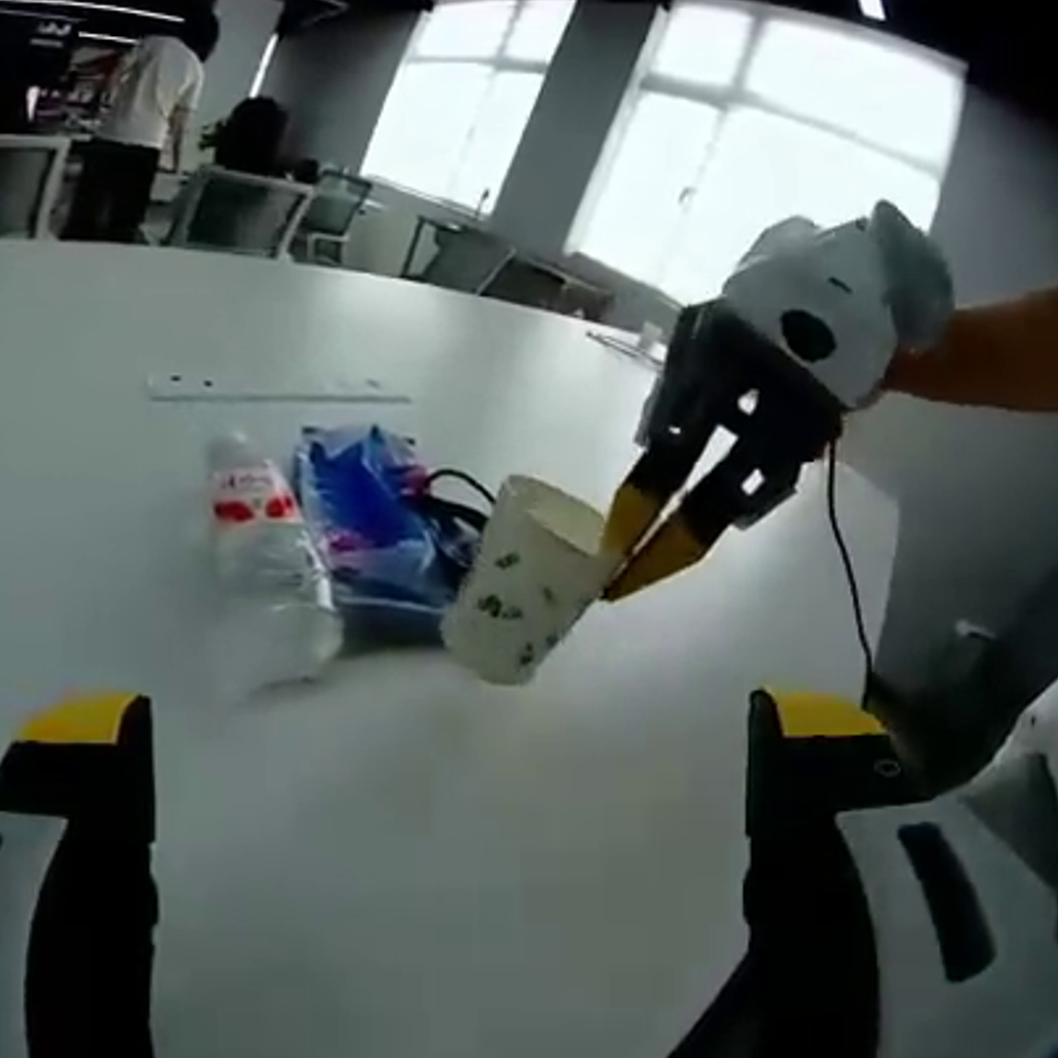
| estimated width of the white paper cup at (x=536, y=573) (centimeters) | 5.0 |
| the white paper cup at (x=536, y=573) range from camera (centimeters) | 22.3 |
